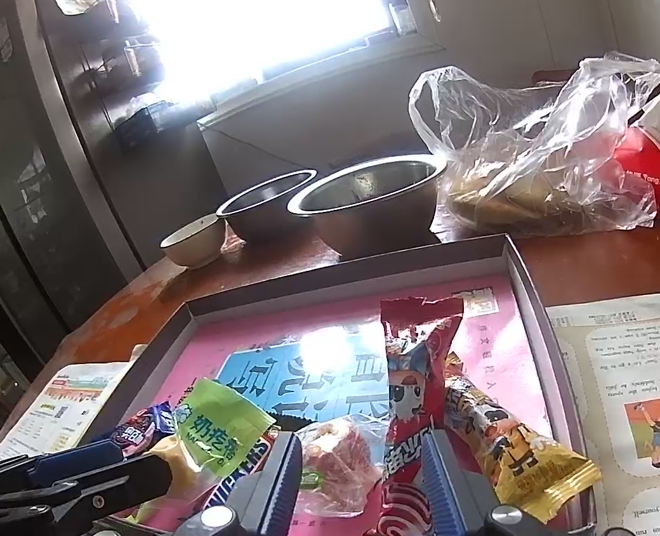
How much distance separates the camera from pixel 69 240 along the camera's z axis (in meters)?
0.95

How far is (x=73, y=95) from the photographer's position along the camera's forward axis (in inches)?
33.00

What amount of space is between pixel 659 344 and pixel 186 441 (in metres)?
0.29

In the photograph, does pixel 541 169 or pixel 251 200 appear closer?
pixel 541 169

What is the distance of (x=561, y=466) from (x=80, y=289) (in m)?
1.28

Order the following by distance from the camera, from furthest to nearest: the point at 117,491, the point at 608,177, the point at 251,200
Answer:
1. the point at 251,200
2. the point at 608,177
3. the point at 117,491

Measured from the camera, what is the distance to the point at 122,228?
0.98 metres

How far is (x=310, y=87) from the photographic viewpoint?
1262 mm

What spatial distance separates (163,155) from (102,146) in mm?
253

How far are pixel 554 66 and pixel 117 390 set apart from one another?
1.41 m

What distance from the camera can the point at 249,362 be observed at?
28.8 centimetres

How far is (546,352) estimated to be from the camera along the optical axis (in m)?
0.17

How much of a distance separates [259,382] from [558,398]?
19.3cm

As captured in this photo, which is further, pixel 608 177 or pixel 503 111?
pixel 503 111

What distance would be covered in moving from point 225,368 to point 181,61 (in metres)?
1.30

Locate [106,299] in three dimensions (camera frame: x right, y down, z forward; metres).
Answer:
(-0.665, 0.063, 1.025)

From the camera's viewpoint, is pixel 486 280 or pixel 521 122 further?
pixel 521 122

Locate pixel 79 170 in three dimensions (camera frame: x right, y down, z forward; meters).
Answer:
(-0.659, -0.288, 0.858)

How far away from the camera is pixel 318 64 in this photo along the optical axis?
1.22 m

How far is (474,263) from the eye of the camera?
28.3 centimetres

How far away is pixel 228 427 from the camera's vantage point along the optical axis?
195 millimetres

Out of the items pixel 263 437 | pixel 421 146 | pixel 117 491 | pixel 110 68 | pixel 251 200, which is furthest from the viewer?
pixel 421 146

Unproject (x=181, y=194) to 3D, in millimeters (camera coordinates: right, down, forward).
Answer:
(-499, -262, 1235)
